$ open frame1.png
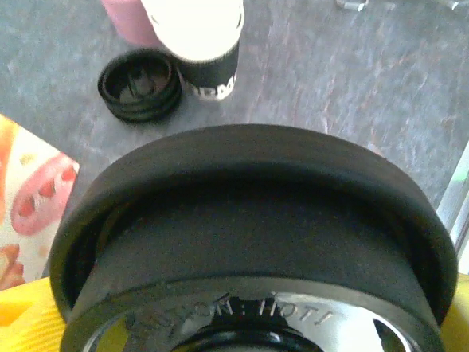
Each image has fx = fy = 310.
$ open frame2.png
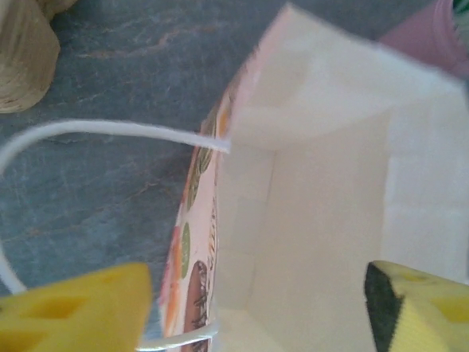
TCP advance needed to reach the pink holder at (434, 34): 0.330 meters
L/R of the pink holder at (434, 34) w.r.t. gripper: right
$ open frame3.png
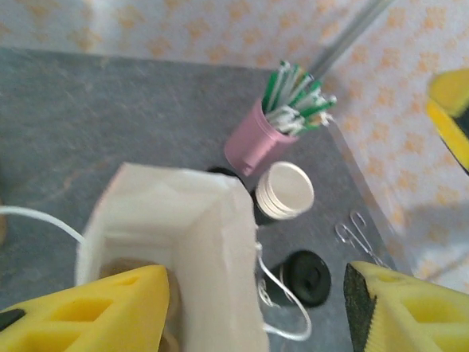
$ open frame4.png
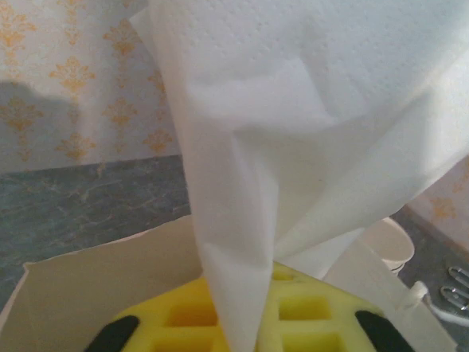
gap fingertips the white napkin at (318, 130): 0.052 meters
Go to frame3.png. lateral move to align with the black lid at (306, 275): 0.080 meters right
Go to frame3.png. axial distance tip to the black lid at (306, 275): 0.286 meters
